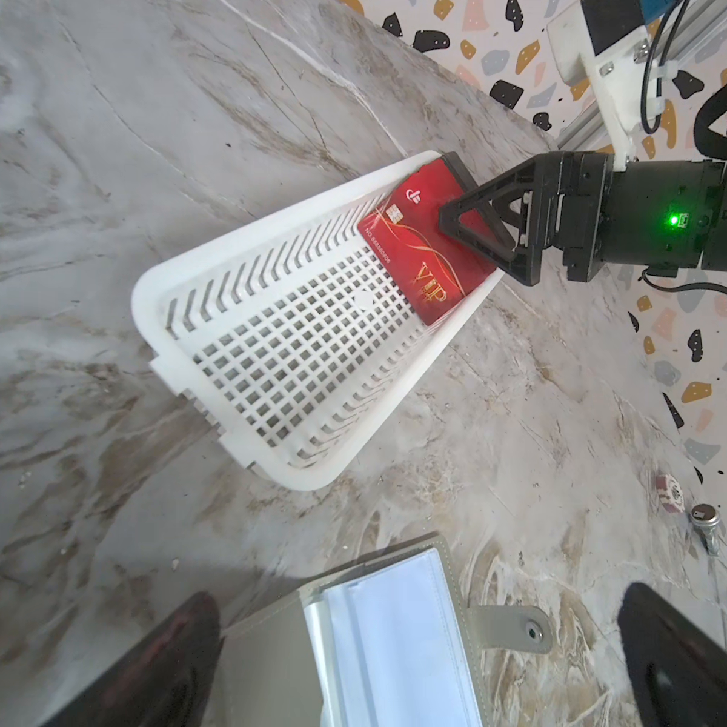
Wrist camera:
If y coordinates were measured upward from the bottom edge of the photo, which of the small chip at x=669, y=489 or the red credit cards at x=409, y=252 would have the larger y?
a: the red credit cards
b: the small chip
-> a
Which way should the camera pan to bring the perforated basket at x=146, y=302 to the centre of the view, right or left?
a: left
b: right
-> a
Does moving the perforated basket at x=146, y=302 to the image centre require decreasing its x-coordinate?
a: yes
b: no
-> b
